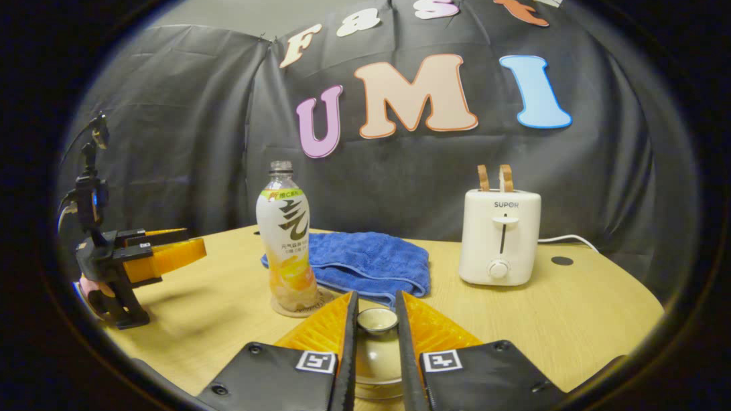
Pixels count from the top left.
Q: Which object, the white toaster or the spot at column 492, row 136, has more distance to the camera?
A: The spot at column 492, row 136.
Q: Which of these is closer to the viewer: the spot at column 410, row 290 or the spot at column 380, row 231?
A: The spot at column 410, row 290.
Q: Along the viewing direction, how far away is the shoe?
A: No shoe visible.
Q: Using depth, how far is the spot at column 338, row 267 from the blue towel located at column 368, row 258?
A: 0.057 metres.
